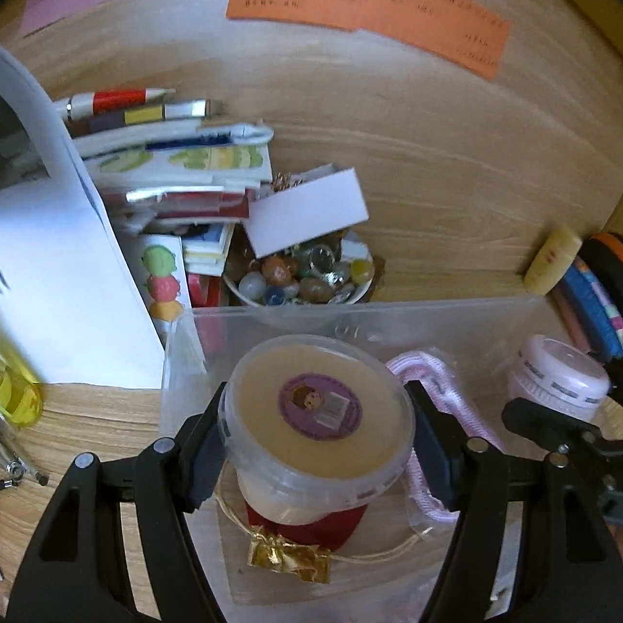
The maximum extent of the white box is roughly 7.1 cm.
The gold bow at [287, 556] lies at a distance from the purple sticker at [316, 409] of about 9.4 cm.
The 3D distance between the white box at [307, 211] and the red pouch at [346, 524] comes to 17.6 cm.
